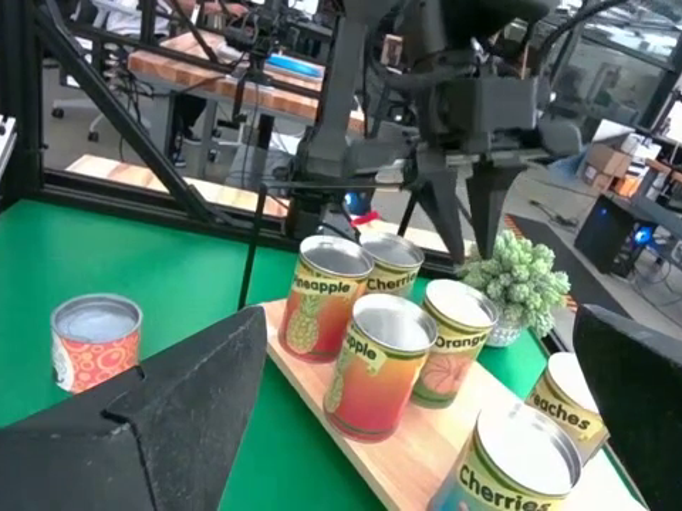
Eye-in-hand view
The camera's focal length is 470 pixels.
The left/right gap between the gripper fingers and the small can at 392,332 measures 7 mm to the left.
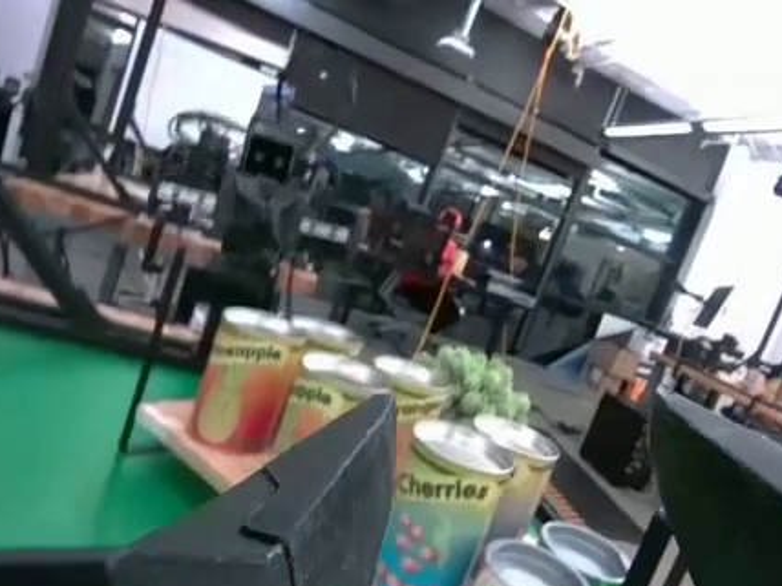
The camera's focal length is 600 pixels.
The left/right gap between the gripper fingers and the green can at 580,546 measures 54 mm to the right.
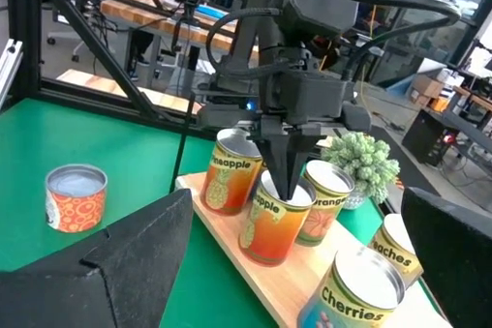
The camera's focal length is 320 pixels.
The left/right gap between the gripper fingers and the small can at 234,164 measures 60 mm to the left.
